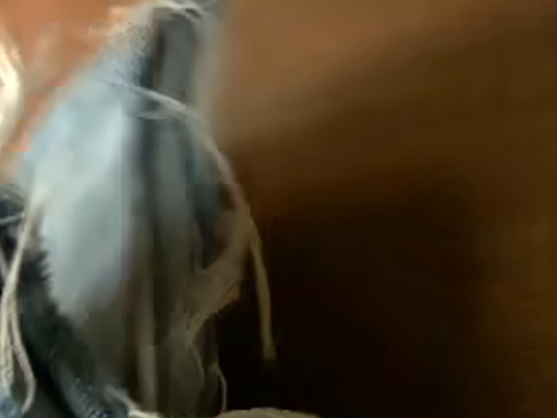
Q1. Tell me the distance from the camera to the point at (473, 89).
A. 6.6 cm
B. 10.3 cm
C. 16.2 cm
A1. C

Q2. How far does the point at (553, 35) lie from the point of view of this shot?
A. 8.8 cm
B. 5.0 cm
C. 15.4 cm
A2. C

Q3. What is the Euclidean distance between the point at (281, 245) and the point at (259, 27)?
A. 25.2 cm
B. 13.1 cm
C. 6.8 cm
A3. C

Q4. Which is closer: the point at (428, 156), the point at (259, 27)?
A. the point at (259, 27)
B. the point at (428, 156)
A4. B

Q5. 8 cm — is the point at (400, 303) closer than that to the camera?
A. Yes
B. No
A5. B

